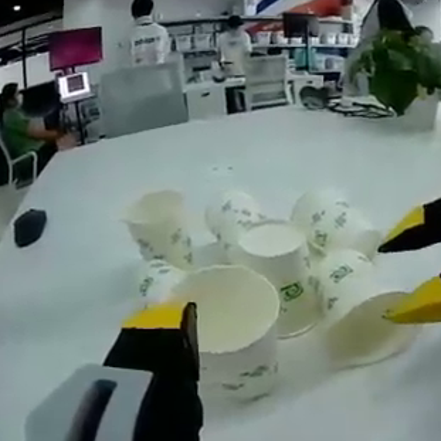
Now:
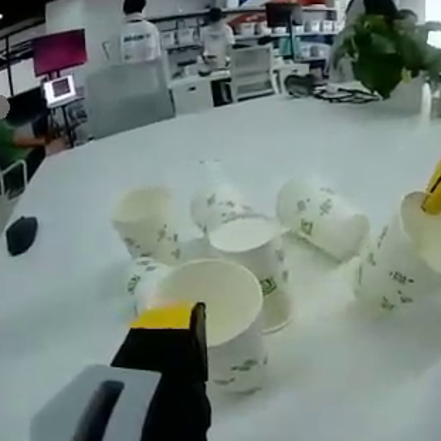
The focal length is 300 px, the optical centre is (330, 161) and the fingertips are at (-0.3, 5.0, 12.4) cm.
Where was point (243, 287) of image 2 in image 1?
[258, 295]
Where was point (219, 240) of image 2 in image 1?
[235, 247]
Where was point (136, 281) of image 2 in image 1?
[149, 283]
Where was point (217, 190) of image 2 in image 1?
[232, 197]
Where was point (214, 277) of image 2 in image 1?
[228, 283]
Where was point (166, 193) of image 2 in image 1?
[180, 197]
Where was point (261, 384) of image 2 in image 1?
[271, 390]
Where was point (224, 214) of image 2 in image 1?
[240, 222]
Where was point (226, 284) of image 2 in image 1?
[240, 291]
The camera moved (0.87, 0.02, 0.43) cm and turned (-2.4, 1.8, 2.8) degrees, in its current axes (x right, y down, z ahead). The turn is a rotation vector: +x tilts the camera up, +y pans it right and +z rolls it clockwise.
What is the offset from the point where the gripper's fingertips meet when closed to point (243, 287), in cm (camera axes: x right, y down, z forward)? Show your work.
Same point in image 1: (258, 295)
Lens distortion: too large to triangulate
Depth by eye ≈ 16.6 cm
Right of the camera ≈ -5.3 cm
Down from the camera ≈ 7.6 cm
Offset = (right, down, depth) - fingertips = (-5.3, 7.6, 16.6) - (-0.3, 5.0, 12.4) = (-5.0, 2.6, 4.2) cm
Is that point where the fingertips would close? no
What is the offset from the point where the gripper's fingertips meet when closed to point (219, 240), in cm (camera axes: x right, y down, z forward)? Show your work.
Same point in image 1: (235, 247)
Lens distortion: too large to triangulate
Depth by eye ≈ 20.2 cm
Right of the camera ≈ -8.1 cm
Down from the camera ≈ 5.7 cm
Offset = (right, down, depth) - fingertips = (-8.1, 5.7, 20.2) - (-0.3, 5.0, 12.4) = (-7.8, 0.7, 7.8) cm
Is that point where the fingertips would close? no
